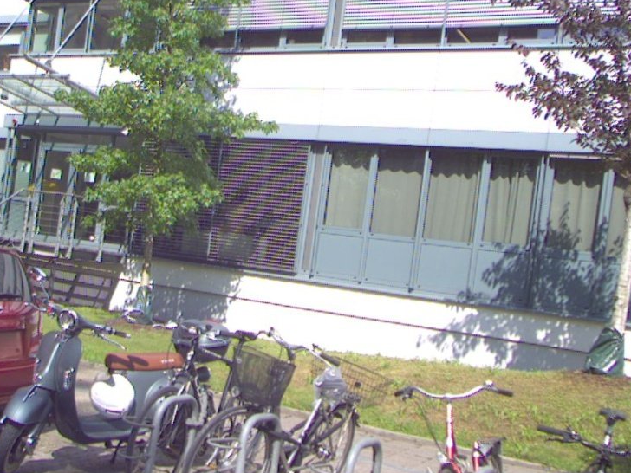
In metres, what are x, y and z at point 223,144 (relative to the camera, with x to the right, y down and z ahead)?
(-1.94, -1.84, 17.58)

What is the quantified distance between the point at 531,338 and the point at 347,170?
4576 mm

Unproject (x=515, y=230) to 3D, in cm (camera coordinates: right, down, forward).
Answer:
(337, -10, 1530)

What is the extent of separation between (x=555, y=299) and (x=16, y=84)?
1323cm

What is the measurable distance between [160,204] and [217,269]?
12.6 ft

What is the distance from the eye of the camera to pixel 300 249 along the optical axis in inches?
658

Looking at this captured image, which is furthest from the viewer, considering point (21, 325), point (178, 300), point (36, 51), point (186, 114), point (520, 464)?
point (36, 51)

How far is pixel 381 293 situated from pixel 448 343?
1.46 m

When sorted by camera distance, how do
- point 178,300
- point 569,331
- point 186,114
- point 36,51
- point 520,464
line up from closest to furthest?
point 520,464 < point 186,114 < point 569,331 < point 178,300 < point 36,51

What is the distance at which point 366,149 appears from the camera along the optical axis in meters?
16.4

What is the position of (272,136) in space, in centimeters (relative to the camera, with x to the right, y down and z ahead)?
(-89, -190, 1698)

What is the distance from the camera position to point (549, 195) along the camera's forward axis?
15.0m

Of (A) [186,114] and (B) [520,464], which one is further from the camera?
(A) [186,114]

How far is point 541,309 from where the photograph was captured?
14.9 m

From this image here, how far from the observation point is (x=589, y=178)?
1498cm

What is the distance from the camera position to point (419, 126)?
15.8 metres

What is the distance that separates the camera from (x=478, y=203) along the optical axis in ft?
51.2

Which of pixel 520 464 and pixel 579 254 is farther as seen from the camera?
pixel 579 254

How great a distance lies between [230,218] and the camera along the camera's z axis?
684 inches

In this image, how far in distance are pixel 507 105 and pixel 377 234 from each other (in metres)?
3.11

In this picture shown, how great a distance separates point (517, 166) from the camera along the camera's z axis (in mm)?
15442

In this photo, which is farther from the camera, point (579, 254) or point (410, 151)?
point (410, 151)

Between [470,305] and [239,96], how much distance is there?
6131mm
